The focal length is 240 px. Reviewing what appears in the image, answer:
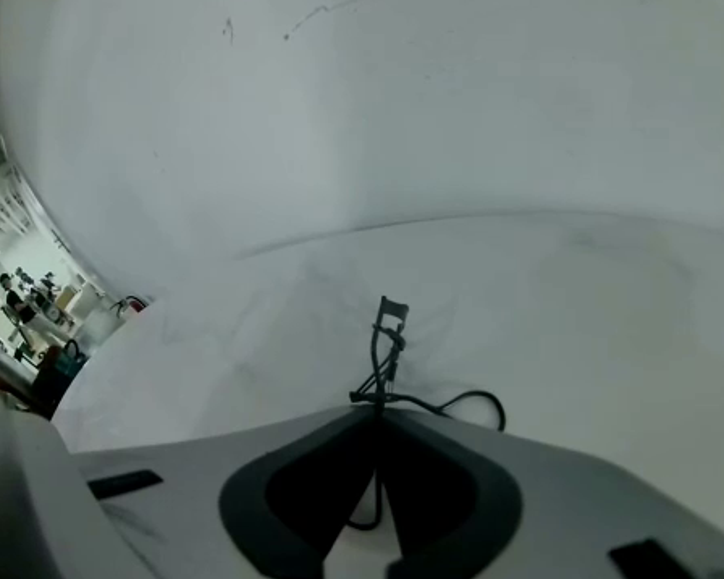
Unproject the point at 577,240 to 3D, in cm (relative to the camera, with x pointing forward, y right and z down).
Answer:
(13.6, 15.5, -3.5)

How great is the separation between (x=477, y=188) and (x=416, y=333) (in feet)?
0.451

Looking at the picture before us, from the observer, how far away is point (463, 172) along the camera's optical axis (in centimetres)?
17.6

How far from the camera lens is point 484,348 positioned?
4.48 inches

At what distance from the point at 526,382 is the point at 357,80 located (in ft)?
0.743

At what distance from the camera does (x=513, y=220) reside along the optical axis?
16.8 centimetres

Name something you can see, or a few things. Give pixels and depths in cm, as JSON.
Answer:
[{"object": "eyelash curler", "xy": [385, 355], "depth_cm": 12.9}]

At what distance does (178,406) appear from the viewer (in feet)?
0.474

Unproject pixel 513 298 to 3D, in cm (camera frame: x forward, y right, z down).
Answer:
(12.7, 8.8, 0.6)

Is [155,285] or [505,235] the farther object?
[155,285]

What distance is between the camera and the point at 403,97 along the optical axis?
0.151 metres

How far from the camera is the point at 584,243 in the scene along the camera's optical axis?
5.20 inches

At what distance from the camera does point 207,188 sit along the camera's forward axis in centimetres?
29.1

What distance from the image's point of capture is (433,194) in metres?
0.199

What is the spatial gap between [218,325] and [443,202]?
22.0cm

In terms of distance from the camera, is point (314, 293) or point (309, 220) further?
point (309, 220)

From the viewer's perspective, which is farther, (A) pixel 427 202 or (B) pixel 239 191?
(B) pixel 239 191

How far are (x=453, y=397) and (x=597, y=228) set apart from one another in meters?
0.171
